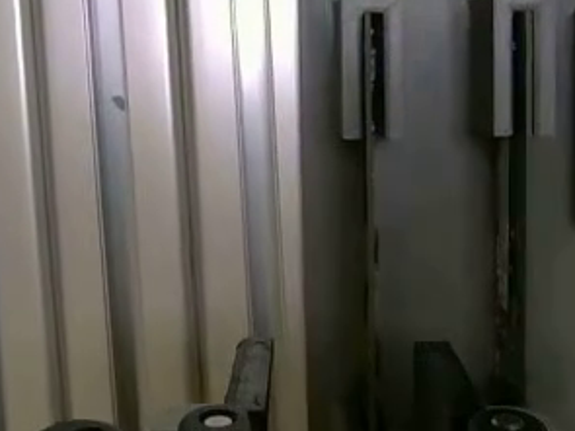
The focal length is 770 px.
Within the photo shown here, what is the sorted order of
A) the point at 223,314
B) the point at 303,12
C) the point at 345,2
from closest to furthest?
the point at 345,2 < the point at 303,12 < the point at 223,314

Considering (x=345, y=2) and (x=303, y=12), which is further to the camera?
(x=303, y=12)

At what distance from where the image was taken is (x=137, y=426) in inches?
8.89

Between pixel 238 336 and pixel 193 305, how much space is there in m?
0.015

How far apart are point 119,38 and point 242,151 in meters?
0.046

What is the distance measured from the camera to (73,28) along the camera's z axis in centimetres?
20.6

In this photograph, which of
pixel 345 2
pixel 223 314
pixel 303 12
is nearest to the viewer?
pixel 345 2

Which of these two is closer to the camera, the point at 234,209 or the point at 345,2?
the point at 345,2

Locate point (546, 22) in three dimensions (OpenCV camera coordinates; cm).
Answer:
(6.1, -4.5, 17.6)

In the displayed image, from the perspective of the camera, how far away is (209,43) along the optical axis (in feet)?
0.678

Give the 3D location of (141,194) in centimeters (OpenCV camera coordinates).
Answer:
(-4.0, -0.6, 21.3)

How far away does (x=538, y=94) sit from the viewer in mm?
180

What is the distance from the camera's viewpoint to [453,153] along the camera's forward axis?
20.4 centimetres

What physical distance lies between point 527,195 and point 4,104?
14.4 cm

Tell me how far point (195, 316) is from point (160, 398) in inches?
1.01

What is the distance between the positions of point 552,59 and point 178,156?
101 mm

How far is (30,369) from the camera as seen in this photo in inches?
8.69

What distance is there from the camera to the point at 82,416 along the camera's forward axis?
0.733ft

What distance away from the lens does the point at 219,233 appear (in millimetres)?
215

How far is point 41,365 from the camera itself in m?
0.221

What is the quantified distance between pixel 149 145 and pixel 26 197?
0.037m

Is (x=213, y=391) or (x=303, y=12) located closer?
(x=303, y=12)

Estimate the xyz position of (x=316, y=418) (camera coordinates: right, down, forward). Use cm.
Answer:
(0.8, 5.5, 21.9)
